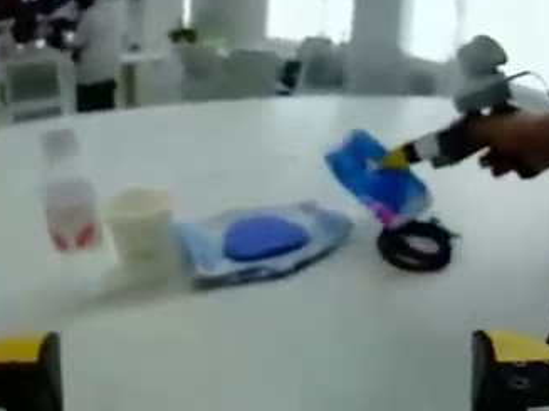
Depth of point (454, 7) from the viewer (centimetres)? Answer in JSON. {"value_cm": 225.2}
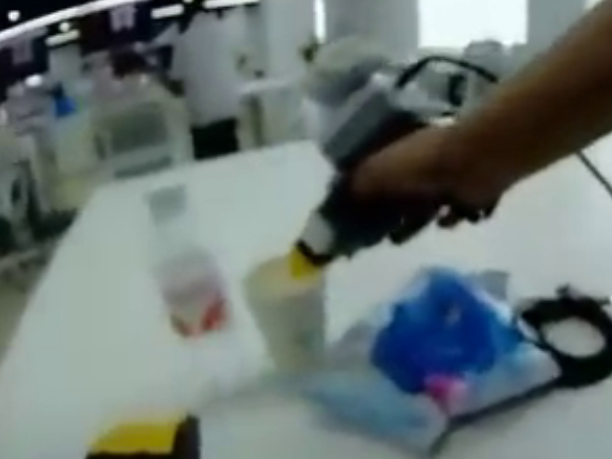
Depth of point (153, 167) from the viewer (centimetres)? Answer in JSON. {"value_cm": 251.5}
